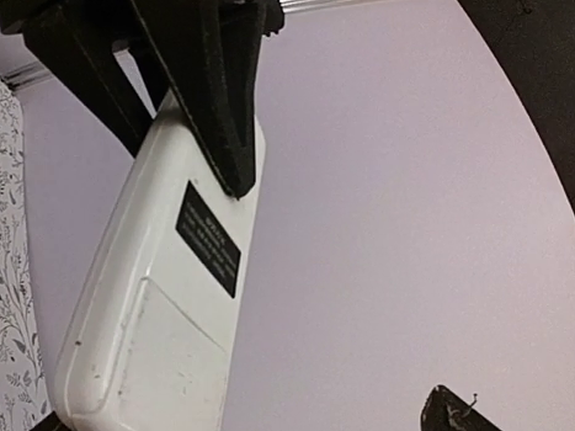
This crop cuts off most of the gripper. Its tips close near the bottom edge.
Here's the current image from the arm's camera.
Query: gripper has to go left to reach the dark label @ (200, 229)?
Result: Yep.
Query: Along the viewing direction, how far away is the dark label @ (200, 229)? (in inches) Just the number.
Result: 4.3
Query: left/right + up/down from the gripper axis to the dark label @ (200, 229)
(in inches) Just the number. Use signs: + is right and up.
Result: [-0.6, 1.3]
